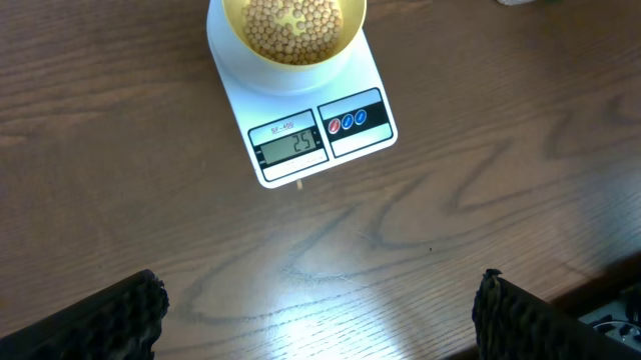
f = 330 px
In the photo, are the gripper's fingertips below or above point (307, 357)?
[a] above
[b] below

a

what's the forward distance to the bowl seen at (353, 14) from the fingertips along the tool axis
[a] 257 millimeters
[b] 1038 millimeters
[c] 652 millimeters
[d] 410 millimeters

a

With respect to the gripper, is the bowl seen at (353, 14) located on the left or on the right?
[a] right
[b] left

a

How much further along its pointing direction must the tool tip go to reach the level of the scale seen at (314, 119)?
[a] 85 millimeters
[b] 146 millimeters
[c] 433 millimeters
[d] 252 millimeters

d

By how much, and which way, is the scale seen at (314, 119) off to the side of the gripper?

Left: 8 millimeters.

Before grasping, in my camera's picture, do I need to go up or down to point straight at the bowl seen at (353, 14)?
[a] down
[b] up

b

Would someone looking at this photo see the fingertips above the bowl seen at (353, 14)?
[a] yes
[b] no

b

